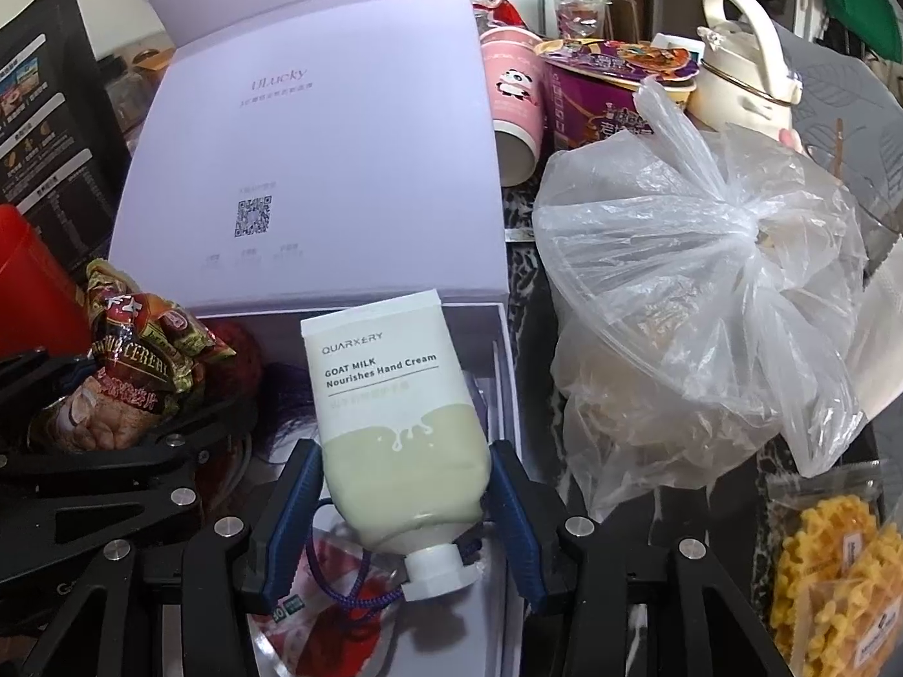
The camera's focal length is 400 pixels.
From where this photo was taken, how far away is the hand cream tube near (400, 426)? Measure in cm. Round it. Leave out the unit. 11
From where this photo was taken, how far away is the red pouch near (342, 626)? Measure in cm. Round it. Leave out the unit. 12
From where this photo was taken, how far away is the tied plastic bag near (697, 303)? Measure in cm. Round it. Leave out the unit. 9
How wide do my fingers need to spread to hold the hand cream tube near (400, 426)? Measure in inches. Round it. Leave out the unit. 2
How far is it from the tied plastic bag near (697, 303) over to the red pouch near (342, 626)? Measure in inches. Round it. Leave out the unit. 6
